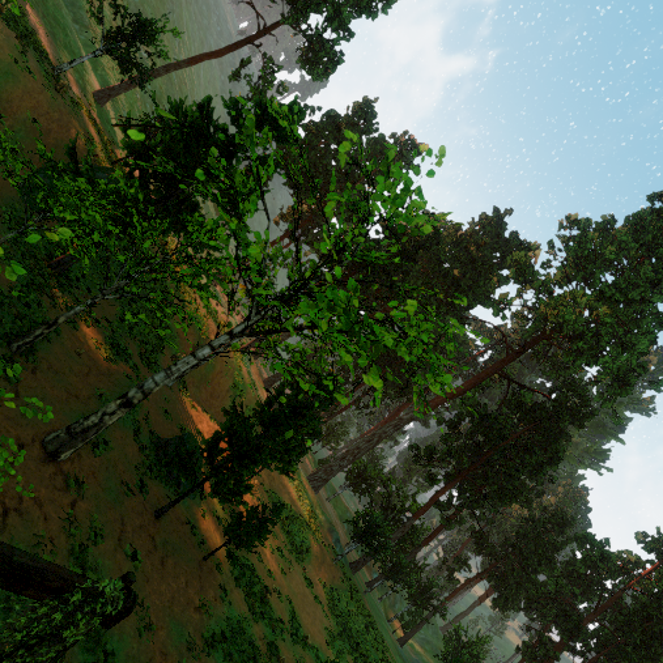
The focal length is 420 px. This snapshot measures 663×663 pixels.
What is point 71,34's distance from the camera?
33916 millimetres

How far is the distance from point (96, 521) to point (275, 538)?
54.6ft

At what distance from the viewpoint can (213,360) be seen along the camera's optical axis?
33181 millimetres

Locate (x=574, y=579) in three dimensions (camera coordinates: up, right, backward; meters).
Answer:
(-29.60, 29.02, -47.94)

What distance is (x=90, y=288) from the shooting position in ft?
73.8

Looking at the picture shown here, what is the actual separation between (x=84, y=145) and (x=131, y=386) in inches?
600

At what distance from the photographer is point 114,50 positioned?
24.8m

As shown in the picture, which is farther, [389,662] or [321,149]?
[321,149]

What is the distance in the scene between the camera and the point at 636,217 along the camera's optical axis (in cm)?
4287

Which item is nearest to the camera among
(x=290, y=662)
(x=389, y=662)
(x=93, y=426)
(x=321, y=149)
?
(x=93, y=426)

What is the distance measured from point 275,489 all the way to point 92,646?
78.5 ft

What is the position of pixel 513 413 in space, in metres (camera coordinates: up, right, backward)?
(-8.90, 19.61, -43.94)

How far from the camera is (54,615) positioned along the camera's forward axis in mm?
4887

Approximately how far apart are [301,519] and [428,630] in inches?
1605

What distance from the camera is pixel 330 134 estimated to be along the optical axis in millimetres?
41375

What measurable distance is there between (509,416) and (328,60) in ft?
130

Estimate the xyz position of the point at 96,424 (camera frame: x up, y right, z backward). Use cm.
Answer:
(-269, -672, -1225)

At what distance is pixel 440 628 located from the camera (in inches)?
2482

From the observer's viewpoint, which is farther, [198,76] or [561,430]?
[198,76]

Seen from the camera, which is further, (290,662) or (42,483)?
(290,662)

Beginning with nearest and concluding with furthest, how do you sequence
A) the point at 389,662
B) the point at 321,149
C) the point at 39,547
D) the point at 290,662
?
the point at 39,547
the point at 290,662
the point at 389,662
the point at 321,149

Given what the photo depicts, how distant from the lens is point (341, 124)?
41.7 meters

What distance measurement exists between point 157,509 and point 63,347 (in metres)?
7.20
